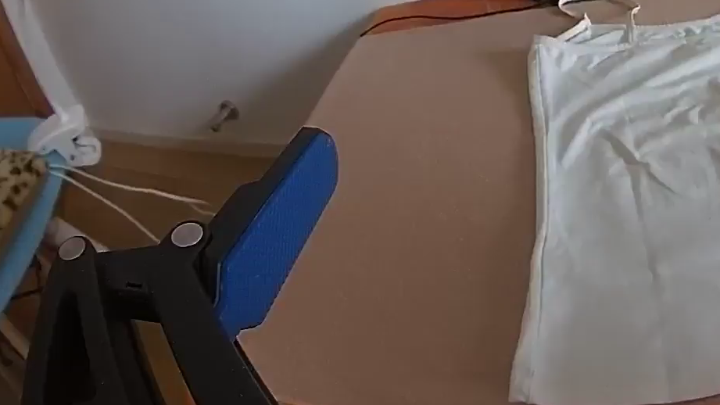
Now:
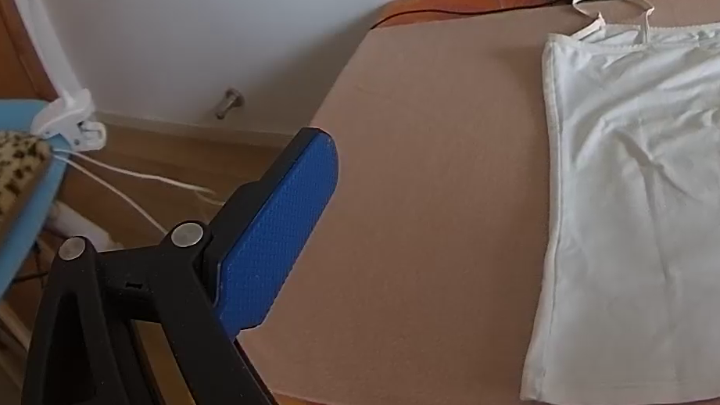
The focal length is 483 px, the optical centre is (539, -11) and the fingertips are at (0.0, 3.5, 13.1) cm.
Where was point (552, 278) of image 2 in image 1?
[539, 278]
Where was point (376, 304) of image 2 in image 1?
[367, 307]
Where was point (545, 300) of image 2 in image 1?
[532, 301]
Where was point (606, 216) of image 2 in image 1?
[593, 215]
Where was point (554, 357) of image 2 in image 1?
[542, 358]
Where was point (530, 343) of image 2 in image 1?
[518, 344]
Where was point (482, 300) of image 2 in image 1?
[471, 302]
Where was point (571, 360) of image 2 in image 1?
[560, 361]
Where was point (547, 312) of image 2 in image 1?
[535, 312]
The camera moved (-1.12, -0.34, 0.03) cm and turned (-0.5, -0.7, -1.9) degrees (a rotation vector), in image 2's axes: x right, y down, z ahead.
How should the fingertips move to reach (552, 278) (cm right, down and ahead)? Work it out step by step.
In image 1: (539, 278)
Lens distortion: too large to triangulate
Depth: about 28.0 cm
Right of the camera: about 0.8 cm
Down from the camera: about 19.3 cm
Offset = (right, down, depth) - fingertips = (0.8, 19.3, 28.0) - (0.0, 3.5, 13.1) = (0.8, 15.8, 14.9) cm
Between the fingers? no
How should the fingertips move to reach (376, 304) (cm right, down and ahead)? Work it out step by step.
In image 1: (367, 307)
Lens distortion: too large to triangulate
Depth: about 27.7 cm
Right of the camera: about -11.7 cm
Down from the camera: about 22.5 cm
Offset = (right, down, depth) - fingertips = (-11.7, 22.5, 27.7) - (0.0, 3.5, 13.1) = (-11.7, 19.0, 14.6) cm
Between the fingers? no
